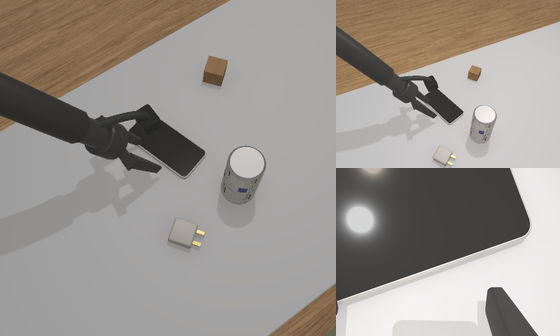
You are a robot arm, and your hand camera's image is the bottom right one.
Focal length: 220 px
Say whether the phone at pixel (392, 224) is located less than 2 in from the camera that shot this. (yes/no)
No.
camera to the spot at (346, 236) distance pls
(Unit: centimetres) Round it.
11 cm.
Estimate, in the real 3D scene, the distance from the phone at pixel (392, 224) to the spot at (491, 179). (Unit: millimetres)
63 mm.
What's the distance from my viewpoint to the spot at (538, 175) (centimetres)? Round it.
15 cm.
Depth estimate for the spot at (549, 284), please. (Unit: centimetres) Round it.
14 cm.
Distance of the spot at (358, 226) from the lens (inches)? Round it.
4 in.
